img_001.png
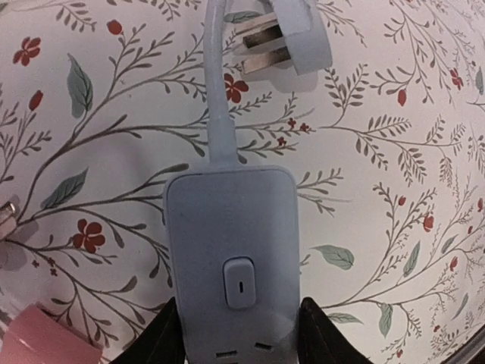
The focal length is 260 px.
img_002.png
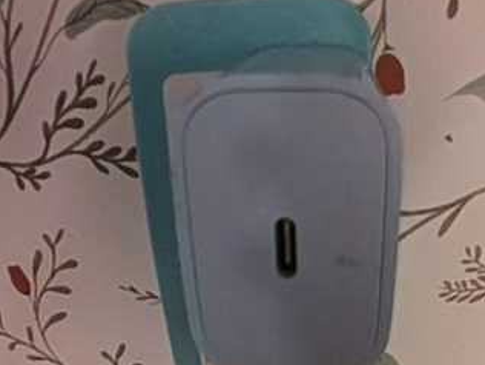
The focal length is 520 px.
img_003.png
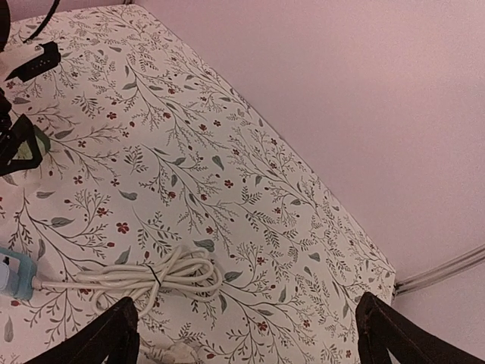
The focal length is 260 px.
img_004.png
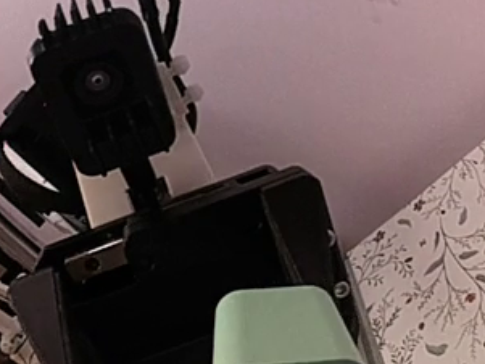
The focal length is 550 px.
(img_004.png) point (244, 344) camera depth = 9.4 centimeters
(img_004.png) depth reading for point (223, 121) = 67.5 centimeters
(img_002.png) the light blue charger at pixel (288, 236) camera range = 6.3 centimeters
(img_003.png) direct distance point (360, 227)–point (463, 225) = 27.4 centimeters
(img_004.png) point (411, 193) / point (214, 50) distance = 32.3 centimeters
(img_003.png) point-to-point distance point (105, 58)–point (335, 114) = 50.5 centimeters
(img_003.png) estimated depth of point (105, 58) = 44.3 centimeters
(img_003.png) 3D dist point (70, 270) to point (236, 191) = 29.3 centimeters
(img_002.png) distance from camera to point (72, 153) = 14.5 centimeters
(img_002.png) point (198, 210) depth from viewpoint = 6.3 centimeters
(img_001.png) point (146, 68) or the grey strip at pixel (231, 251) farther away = point (146, 68)
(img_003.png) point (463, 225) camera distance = 44.9 centimeters
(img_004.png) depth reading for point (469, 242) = 53.6 centimeters
